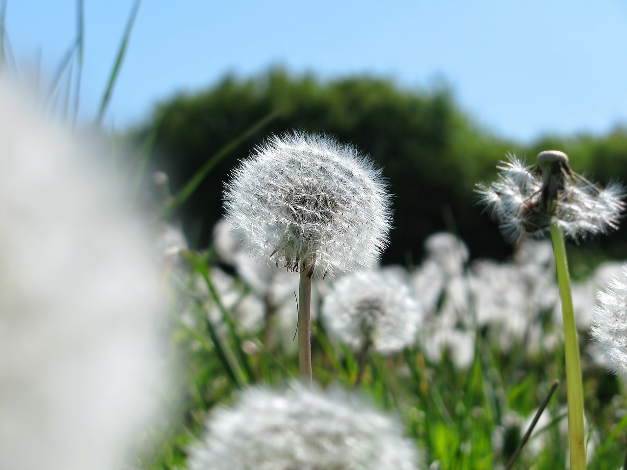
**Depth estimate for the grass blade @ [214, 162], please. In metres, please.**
Approximately 0.327 m.

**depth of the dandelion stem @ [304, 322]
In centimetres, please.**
Its depth is about 19.6 cm.

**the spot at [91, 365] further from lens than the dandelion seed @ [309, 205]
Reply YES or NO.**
NO

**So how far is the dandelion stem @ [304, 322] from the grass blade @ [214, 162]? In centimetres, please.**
About 14.4 cm.

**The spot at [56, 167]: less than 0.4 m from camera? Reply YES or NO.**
YES

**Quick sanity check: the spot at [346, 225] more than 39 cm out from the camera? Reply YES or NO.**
NO

